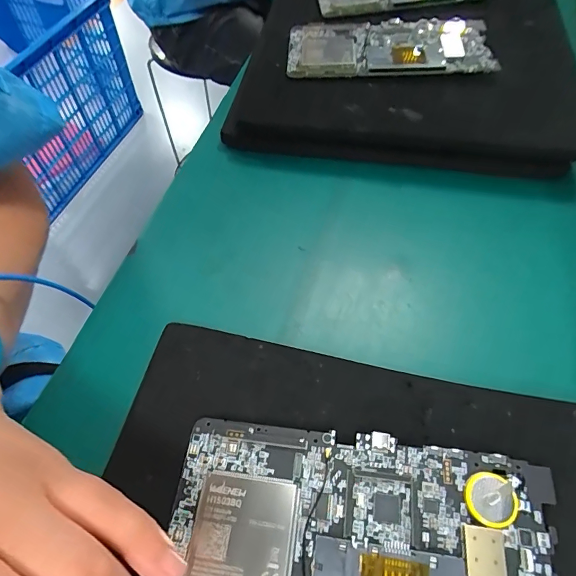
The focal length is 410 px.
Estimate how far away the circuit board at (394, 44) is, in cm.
30.1
